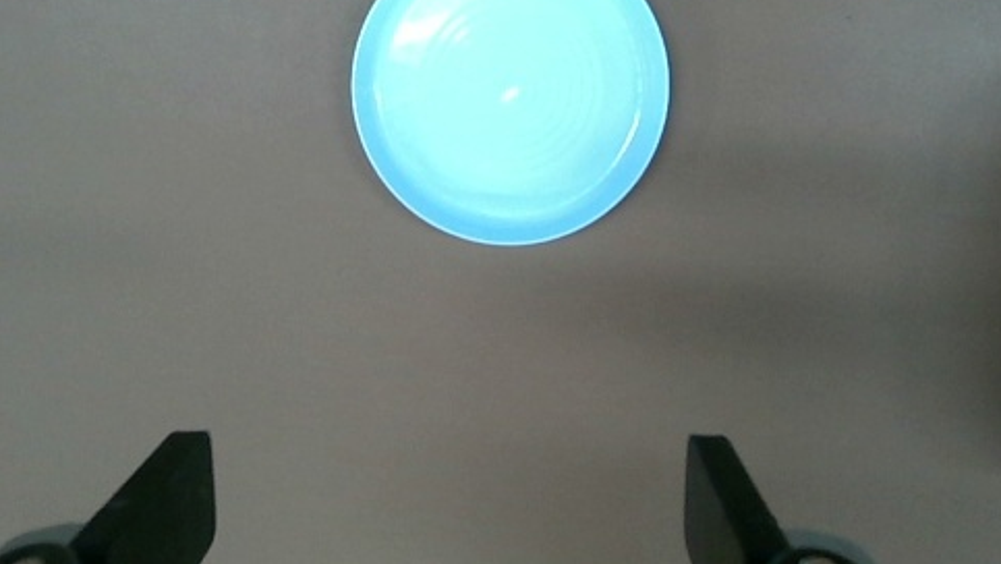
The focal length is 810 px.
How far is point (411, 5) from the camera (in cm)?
47.4
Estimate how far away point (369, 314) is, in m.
0.509
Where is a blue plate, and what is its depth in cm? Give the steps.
Location: (508, 75)
Opposite edges: (353, 85), (668, 85)
Span in pixels = 668 - 353 = 315 px
Real span ≈ 18.5 cm
Distance = focal length * real span / span in pixels = 810 * 18.5 / 315 = 47.6 cm
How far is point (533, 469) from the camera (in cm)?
51.7
